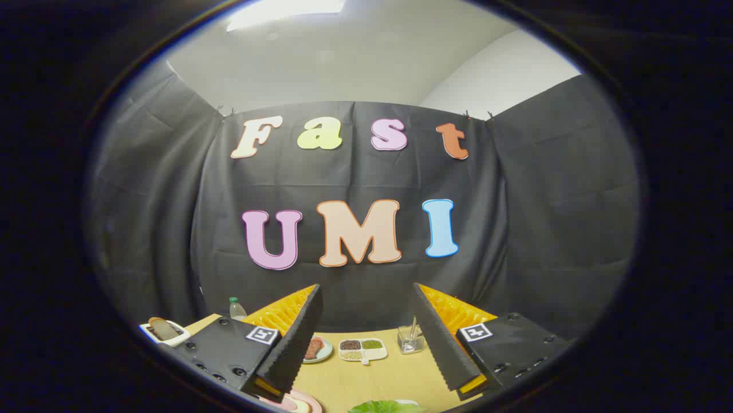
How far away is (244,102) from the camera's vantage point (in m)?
1.30

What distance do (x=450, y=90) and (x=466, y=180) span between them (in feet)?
4.27

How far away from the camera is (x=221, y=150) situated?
0.79 m

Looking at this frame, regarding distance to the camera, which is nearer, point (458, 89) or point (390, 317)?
point (390, 317)

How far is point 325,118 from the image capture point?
88.1cm

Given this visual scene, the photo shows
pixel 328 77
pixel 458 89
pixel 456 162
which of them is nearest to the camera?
pixel 456 162

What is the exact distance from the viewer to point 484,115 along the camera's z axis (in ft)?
3.32

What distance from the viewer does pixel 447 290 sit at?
0.79 meters

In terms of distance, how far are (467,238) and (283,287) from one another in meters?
0.92

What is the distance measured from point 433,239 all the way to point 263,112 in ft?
4.27

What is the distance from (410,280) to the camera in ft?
2.59

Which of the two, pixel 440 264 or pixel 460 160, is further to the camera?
pixel 460 160

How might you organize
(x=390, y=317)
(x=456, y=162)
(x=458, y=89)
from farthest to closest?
(x=458, y=89)
(x=456, y=162)
(x=390, y=317)

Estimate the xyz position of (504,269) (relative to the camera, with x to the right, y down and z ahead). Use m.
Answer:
(0.757, 0.359, 0.825)

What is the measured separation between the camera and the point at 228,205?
0.75m

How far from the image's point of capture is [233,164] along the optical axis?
2.598 feet

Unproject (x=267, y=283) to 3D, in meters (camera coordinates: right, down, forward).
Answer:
(-0.483, 0.374, 0.729)

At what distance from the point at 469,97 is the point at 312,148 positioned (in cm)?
137.8

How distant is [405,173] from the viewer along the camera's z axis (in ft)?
2.83

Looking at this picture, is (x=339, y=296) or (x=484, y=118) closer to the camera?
(x=339, y=296)

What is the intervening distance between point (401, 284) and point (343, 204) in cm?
48.2

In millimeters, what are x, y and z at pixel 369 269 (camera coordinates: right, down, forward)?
(-5, 275, 783)

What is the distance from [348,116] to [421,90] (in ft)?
4.95
